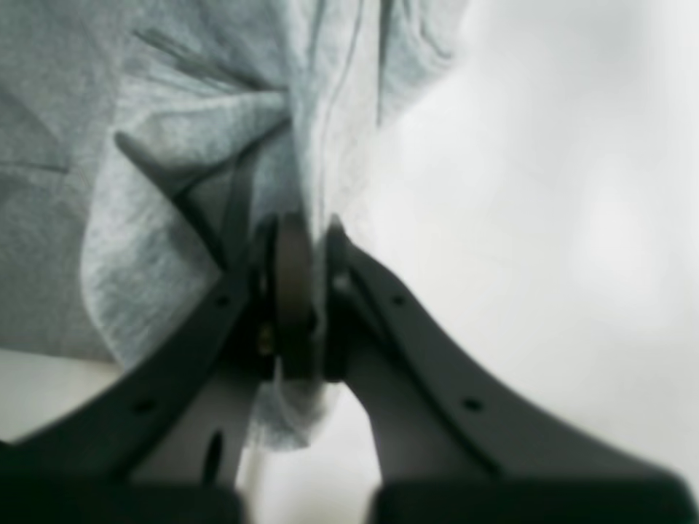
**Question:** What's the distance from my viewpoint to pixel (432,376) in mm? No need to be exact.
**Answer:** 65 mm

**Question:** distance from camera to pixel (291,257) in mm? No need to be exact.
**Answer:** 94 mm

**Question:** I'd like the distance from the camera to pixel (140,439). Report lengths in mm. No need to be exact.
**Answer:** 50 mm

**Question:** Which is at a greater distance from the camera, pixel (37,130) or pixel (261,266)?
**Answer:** Pixel (37,130)

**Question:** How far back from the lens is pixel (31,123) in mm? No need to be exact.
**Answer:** 164 mm

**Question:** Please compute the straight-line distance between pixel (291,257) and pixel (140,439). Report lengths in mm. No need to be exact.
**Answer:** 52 mm

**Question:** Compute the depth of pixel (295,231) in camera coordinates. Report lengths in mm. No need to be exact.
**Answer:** 102 mm

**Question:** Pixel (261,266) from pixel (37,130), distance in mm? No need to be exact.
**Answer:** 148 mm

